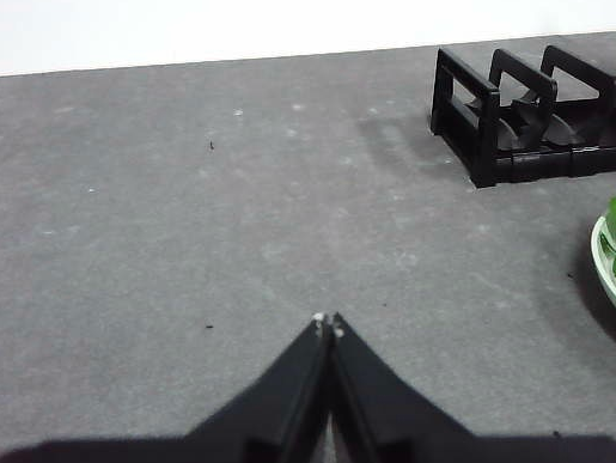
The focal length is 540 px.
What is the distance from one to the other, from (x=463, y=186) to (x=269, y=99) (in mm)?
266

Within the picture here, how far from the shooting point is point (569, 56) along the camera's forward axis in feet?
1.508

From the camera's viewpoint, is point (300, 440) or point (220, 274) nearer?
point (300, 440)

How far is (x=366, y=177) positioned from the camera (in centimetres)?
44.6

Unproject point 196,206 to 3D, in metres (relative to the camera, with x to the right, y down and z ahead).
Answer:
(-0.085, -0.019, 0.417)

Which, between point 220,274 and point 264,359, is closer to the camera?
point 264,359

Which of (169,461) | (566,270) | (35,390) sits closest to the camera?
(169,461)

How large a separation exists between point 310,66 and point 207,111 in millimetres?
185

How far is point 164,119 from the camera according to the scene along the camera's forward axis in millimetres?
565

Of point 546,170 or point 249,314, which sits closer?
point 249,314

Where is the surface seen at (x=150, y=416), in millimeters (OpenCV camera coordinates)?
(-74, 87, 260)

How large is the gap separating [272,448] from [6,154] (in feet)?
1.699

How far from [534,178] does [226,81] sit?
1.272 feet

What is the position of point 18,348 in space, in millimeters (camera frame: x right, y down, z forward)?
(-155, 63, 300)

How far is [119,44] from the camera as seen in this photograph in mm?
707

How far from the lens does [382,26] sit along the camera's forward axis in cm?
75.2

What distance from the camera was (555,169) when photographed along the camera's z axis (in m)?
0.431

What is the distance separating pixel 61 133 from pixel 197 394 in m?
0.375

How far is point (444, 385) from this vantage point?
26.6 centimetres

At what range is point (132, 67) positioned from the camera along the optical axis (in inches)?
28.30

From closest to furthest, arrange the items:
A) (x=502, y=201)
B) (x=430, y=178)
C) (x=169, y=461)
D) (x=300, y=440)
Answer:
(x=169, y=461)
(x=300, y=440)
(x=502, y=201)
(x=430, y=178)

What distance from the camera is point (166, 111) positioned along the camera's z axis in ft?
1.907

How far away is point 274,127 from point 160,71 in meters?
0.243
